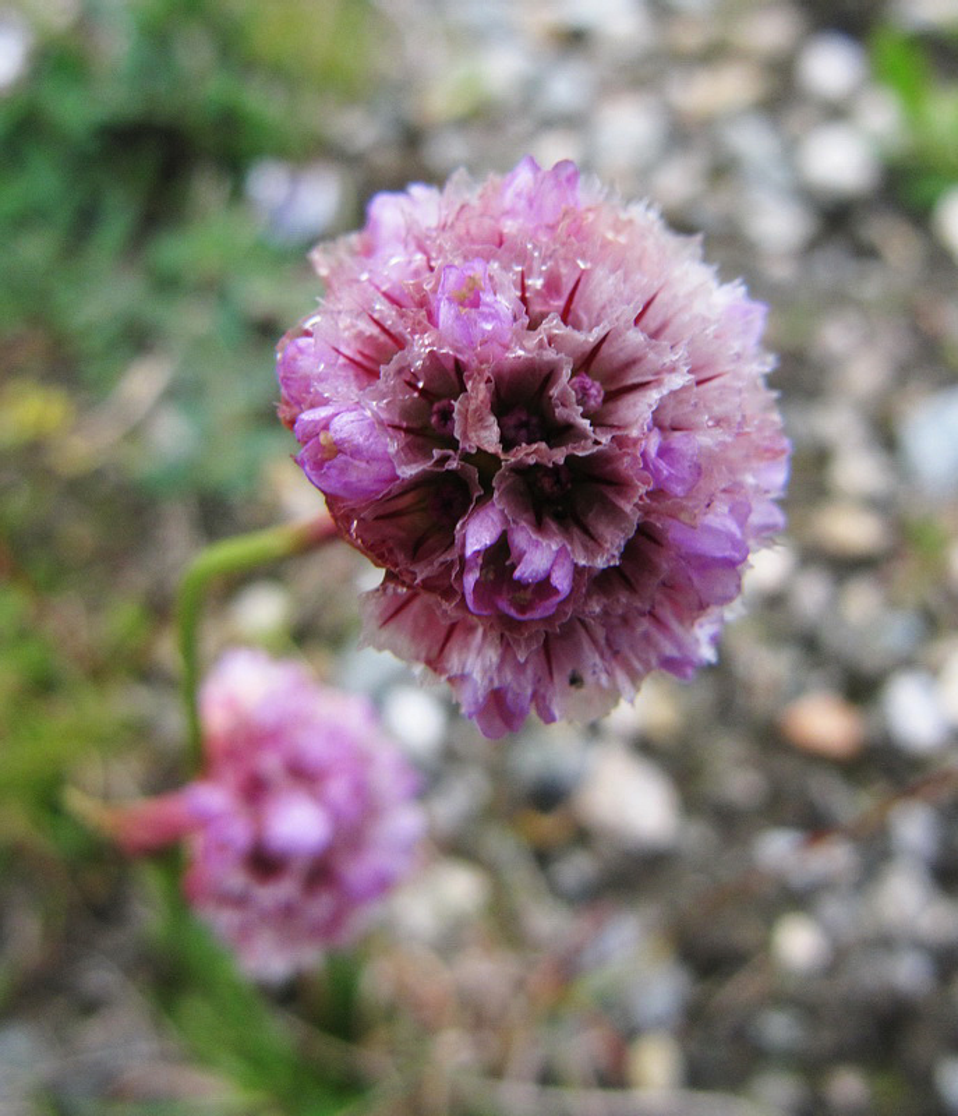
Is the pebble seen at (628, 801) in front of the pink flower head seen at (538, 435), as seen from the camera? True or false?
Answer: false
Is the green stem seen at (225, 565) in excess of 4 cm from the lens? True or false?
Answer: true
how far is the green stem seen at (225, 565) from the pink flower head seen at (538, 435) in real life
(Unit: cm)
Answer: 1.7 cm or so.
